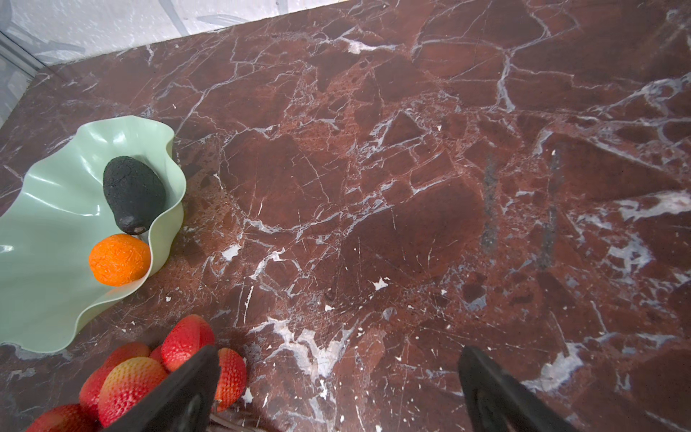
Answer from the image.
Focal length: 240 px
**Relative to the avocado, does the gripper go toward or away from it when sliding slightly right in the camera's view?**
Away from

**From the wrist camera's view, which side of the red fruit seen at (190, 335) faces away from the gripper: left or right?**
Left

